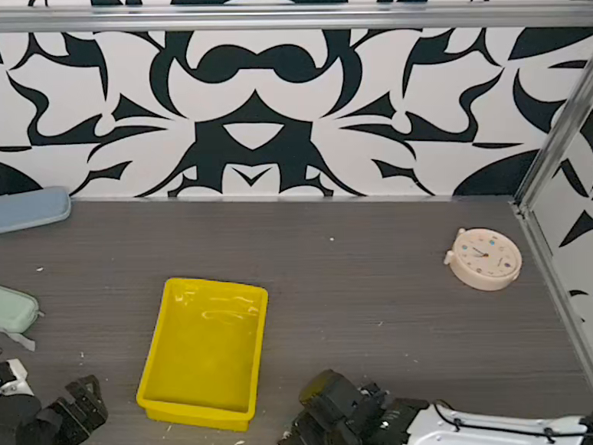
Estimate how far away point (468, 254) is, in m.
1.11
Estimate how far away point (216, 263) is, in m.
1.16
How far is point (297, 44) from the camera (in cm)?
101.5
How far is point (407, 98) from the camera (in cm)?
110.2
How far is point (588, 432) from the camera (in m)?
0.49
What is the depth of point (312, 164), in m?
1.22
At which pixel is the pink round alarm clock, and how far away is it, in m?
(482, 260), 1.100 m
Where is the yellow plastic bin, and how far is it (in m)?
(203, 364), 0.973 m
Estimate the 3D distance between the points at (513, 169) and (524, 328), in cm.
35.4
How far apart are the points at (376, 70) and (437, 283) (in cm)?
41.3
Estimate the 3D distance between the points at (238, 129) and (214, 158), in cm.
8.6
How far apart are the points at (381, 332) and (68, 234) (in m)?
0.65
